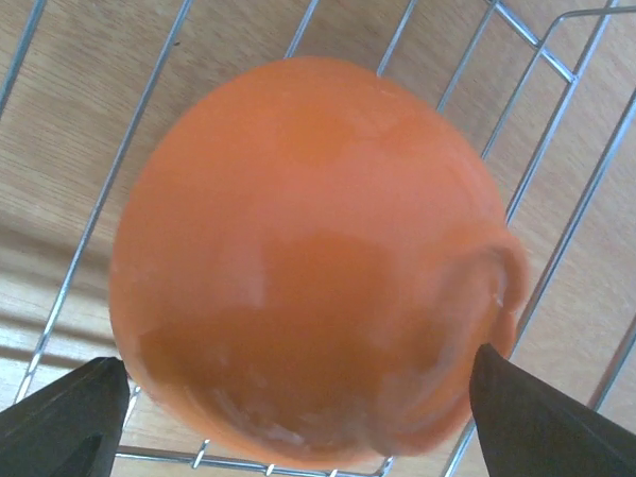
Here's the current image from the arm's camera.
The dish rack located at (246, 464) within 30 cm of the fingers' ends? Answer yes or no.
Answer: Yes
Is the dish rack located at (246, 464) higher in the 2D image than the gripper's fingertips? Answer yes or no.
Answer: No
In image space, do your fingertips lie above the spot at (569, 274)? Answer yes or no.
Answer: No
